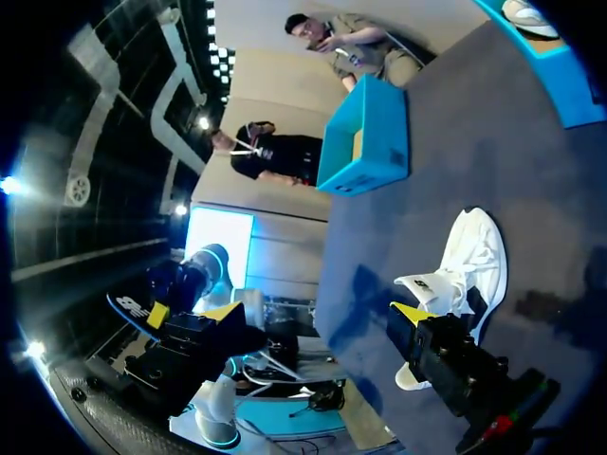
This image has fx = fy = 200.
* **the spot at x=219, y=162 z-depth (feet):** 6.2
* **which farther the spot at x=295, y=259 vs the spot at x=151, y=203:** spot at x=151, y=203
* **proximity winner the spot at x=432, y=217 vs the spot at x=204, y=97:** spot at x=432, y=217
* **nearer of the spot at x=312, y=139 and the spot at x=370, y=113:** spot at x=370, y=113
